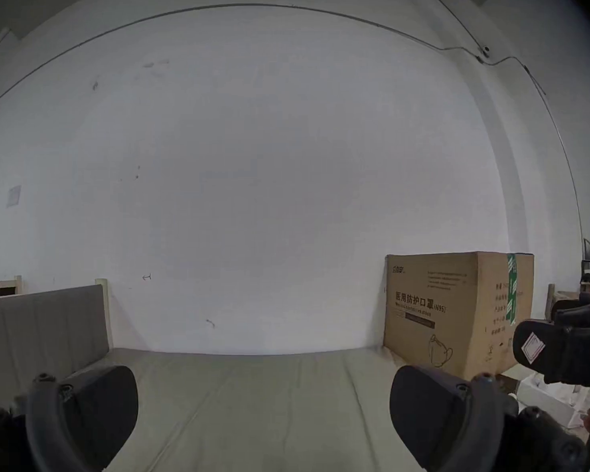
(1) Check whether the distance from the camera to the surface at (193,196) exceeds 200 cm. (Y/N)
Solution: N
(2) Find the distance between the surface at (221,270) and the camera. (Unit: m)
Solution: Maybe 1.026 m.
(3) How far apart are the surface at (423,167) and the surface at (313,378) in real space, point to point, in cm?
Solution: I'd say 132.5 cm.
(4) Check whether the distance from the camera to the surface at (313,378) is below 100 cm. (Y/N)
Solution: Y
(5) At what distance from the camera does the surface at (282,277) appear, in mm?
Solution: 1073 mm or so.
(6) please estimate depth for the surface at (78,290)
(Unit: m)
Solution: Estimated at 0.664 m.
